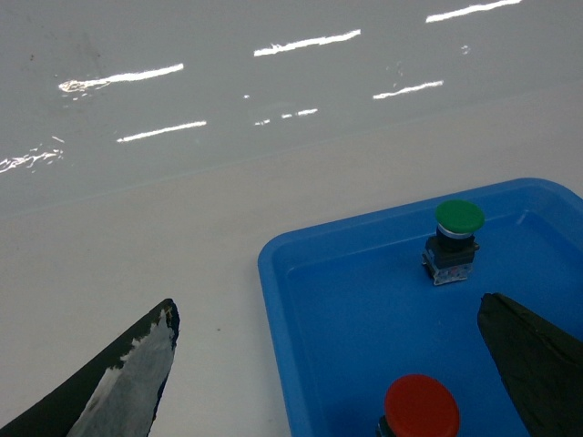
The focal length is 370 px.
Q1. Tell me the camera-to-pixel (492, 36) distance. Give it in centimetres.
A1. 56.2

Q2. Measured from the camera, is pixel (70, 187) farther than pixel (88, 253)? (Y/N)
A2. Y

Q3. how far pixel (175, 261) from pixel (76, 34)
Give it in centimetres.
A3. 30.6

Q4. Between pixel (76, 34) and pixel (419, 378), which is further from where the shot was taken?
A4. pixel (76, 34)

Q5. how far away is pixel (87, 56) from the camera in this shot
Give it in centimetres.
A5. 45.5

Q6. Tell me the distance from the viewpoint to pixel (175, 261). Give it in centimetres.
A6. 39.8

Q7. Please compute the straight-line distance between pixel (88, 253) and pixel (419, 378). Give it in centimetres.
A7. 38.5

